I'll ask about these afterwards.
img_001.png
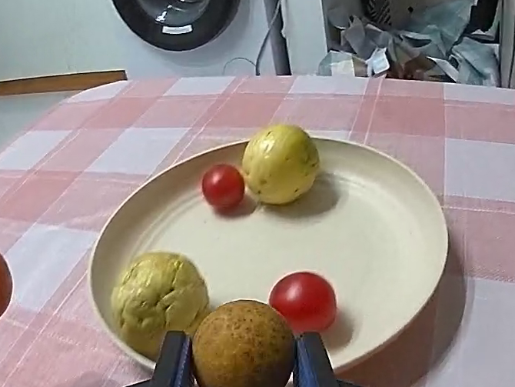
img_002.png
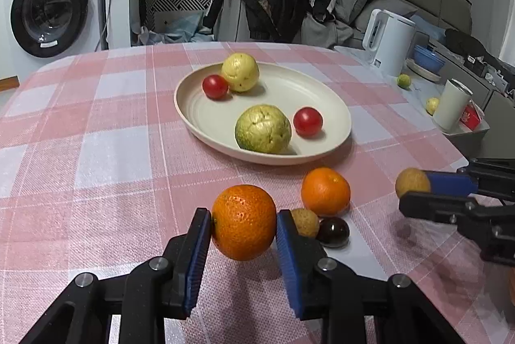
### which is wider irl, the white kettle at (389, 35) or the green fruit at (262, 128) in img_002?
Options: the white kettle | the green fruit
the white kettle

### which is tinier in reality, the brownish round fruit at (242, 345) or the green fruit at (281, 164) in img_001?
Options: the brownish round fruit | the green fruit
the brownish round fruit

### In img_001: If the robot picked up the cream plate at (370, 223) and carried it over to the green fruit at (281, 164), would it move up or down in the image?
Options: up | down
up

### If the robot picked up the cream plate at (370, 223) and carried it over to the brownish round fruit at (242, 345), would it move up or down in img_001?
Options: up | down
down

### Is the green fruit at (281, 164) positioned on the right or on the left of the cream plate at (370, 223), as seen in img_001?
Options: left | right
left

